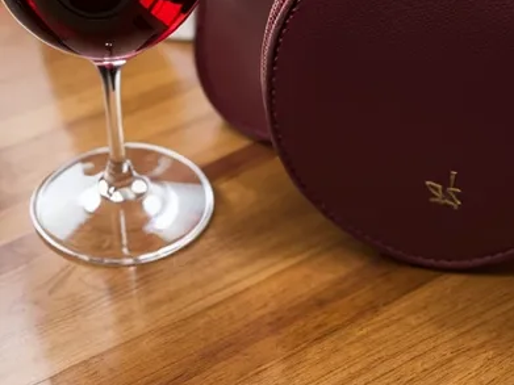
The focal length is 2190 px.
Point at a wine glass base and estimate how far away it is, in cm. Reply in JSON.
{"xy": [124, 209], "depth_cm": 85.0}
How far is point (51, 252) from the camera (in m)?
0.828
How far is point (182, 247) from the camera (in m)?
0.828
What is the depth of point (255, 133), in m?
0.873
